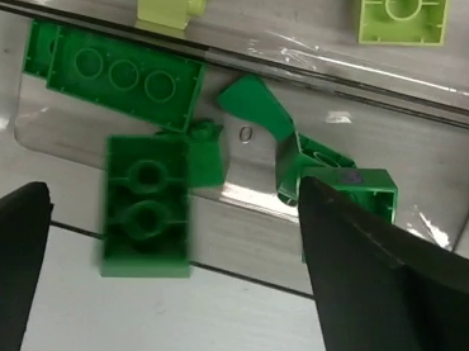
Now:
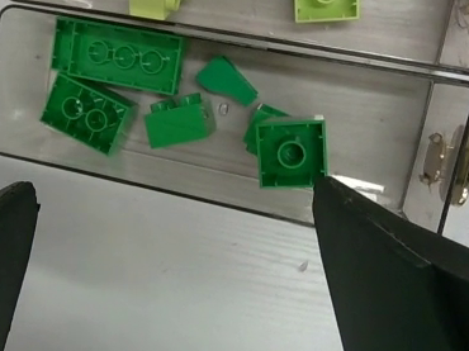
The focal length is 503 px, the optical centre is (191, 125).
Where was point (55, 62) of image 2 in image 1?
[29, 65]
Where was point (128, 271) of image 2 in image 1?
[116, 312]
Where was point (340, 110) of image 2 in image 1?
[390, 146]
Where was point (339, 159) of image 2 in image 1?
hidden
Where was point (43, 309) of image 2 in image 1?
hidden
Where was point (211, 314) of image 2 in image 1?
out of view
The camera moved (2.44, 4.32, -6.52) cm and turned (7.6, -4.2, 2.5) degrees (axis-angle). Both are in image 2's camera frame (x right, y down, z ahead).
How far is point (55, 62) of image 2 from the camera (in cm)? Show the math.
Same point in image 1: (29, 65)
Lens distortion: small
Without the rotation = (29, 65) rotated by (-7.6, 4.2, -2.5) degrees = (69, 139)
Shift in y = 139 − 62 = 77 px
Pixels from centre = 139 − 125 = 14 px
Depth = (focal length × move down − pixels from centre × move ahead) ÷ shift = (503 × 4.32 − 14 × (-6.52)) ÷ 77 = (2172.96 − (-91.28)) ÷ 77 = 2264.24 ÷ 77 = 29.4 cm
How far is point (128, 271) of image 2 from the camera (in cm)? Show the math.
Same point in image 1: (116, 312)
Lens distortion: small
Without the rotation = (116, 312) rotated by (-7.6, 4.2, -2.5) degrees = (160, 393)
Shift in y = 393 − 271 = 122 px
Pixels from centre = 393 − 125 = 268 px
Depth = (focal length × move down − pixels from centre × move ahead) ÷ shift = (503 × 4.32 − 268 × (-6.52)) ÷ 122 = (2172.96 − (-1747.36)) ÷ 122 = 3920.32 ÷ 122 = 32.1 cm
